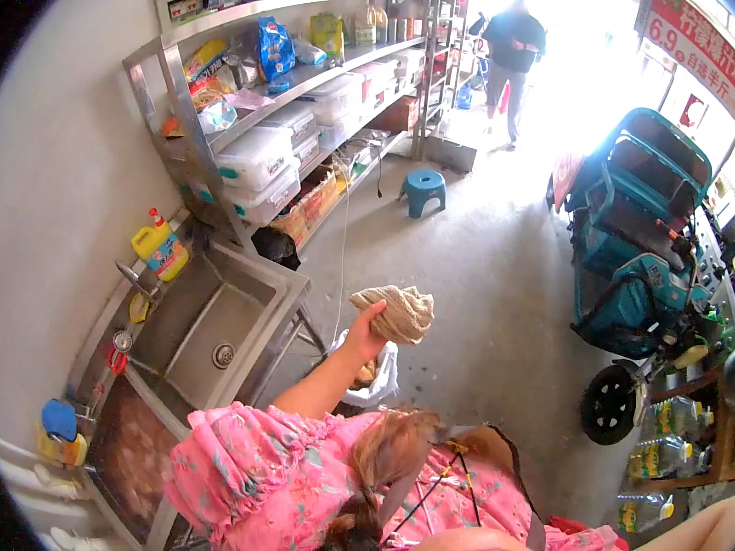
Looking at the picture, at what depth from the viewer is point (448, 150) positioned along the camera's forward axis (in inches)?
79.03

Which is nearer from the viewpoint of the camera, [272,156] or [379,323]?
[379,323]

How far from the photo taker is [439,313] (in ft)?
5.095

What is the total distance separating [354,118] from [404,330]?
38.71 inches

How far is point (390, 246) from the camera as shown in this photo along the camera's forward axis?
5.991 ft

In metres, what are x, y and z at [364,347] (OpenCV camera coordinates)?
(-0.005, 0.123, 0.477)

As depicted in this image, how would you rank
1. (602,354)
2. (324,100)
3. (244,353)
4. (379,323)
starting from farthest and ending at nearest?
(602,354), (324,100), (244,353), (379,323)

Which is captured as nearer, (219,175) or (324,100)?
(219,175)

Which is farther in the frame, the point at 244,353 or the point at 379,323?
the point at 244,353

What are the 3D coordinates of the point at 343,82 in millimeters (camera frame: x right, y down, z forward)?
(-106, -728, 898)

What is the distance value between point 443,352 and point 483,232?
0.877 meters

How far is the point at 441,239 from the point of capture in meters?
1.779

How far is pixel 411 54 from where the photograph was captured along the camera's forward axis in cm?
119.4

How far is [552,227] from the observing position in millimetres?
1783

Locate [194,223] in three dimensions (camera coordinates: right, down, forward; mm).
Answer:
(-645, -194, 904)

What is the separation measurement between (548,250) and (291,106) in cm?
170.2

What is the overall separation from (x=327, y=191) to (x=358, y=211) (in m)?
0.675

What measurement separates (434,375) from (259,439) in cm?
129.9

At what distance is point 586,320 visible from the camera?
1.150m

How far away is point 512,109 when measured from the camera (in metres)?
2.214

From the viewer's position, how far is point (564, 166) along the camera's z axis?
1492 mm

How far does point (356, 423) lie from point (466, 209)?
194.3 centimetres

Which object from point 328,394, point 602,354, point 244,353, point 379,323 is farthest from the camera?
point 602,354
